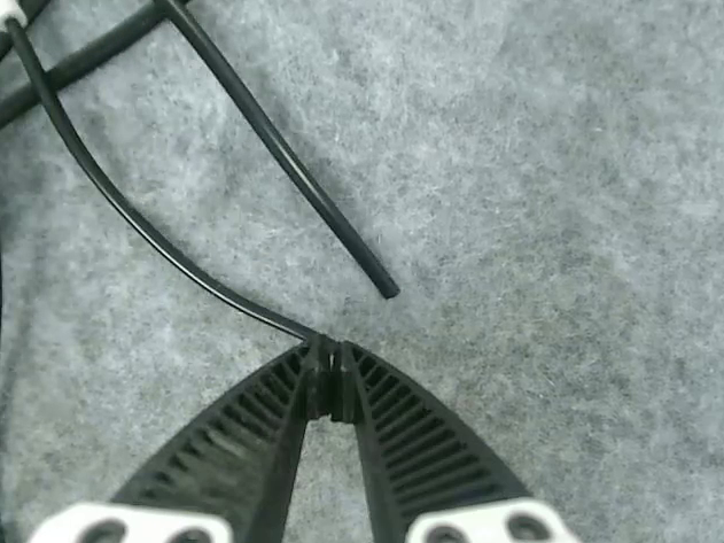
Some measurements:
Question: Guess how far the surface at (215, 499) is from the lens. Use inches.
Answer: I'd estimate 3.1 inches.

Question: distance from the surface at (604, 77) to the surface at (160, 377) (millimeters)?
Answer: ~159 millimeters

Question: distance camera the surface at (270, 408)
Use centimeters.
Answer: Somewhere near 10.6 centimeters.

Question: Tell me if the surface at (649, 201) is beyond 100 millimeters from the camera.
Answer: Yep.

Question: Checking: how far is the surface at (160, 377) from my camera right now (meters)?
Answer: 0.145 meters from the camera.

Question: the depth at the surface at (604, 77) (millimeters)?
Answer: Its depth is about 160 millimeters.

